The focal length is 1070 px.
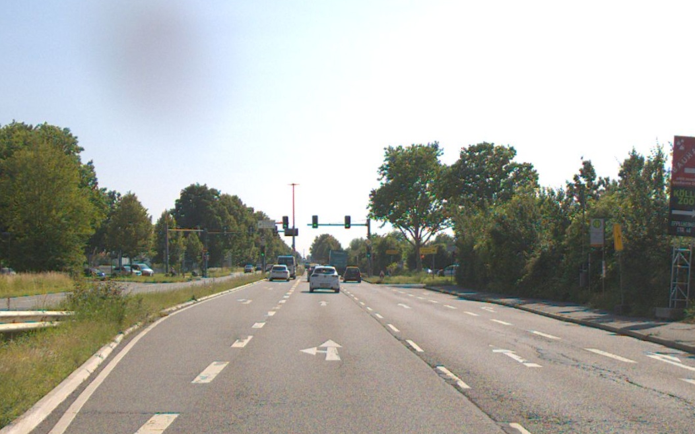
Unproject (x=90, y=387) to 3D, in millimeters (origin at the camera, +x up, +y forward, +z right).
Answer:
(-2112, 13773, -3338)

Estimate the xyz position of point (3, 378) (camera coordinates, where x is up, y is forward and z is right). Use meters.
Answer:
(-1.73, 11.96, -3.88)

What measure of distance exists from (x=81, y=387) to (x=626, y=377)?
802 cm

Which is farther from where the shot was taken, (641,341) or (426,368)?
(641,341)

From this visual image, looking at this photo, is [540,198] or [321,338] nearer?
[321,338]

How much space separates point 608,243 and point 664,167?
8779mm

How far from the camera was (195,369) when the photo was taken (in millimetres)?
16053

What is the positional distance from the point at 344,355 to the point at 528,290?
120ft

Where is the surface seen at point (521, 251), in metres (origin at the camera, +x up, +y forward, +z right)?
(-1.77, 57.31, 9.34)

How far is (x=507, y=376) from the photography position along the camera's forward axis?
15586mm

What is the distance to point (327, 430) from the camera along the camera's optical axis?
1037 cm

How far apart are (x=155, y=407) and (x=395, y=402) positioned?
2766 millimetres

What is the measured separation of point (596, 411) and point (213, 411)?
4.29 metres

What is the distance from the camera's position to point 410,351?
63.3 feet

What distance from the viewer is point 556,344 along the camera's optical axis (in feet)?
71.9

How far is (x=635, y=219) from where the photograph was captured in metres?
39.3

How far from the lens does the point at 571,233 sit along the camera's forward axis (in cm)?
4944

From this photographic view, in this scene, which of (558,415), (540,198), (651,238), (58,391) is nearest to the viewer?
(558,415)

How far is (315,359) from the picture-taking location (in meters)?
17.6

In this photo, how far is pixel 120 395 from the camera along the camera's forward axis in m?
12.9

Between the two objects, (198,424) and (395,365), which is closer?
(198,424)

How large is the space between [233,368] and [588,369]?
5656 millimetres

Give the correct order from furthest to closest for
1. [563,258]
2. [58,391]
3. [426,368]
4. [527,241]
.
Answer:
[527,241] → [563,258] → [426,368] → [58,391]
